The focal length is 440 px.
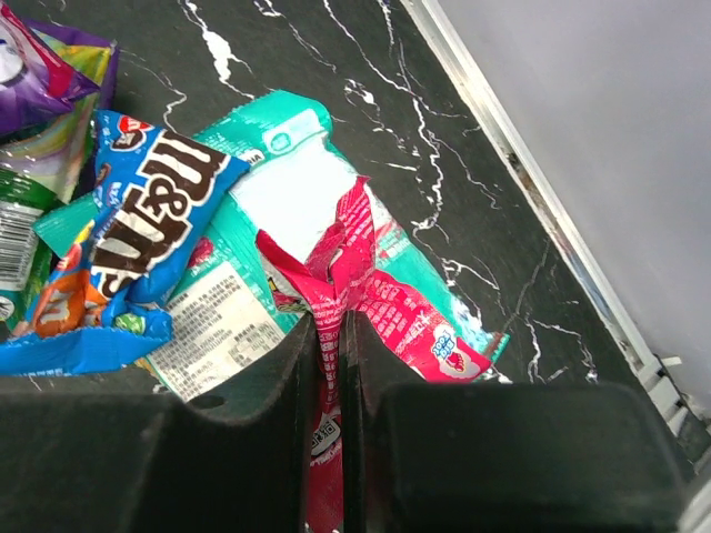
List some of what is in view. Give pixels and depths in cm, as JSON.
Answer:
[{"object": "pink packet", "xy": [378, 295], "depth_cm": 16.6}]

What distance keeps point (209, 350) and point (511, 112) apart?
0.247m

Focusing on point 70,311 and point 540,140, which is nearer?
point 70,311

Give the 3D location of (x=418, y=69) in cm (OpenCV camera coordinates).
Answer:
(3.7, -12.1, 26.1)

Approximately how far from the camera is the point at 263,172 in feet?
0.621

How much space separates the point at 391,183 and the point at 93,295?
0.165m

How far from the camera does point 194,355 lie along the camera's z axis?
0.572 ft

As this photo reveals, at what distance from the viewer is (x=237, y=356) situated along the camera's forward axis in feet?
0.578

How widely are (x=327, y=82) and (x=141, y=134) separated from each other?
0.385ft

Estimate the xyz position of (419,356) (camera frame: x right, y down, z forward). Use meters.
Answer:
(0.025, 0.034, 0.175)

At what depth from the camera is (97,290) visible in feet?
0.487

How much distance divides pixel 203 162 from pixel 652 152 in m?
0.239

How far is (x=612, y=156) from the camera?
265mm

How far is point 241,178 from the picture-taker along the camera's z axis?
0.614 feet

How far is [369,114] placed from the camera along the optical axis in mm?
253

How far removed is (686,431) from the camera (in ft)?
1.057

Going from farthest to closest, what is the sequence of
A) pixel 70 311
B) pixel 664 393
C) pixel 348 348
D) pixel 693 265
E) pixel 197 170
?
pixel 664 393
pixel 693 265
pixel 197 170
pixel 70 311
pixel 348 348

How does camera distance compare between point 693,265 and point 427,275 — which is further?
point 693,265
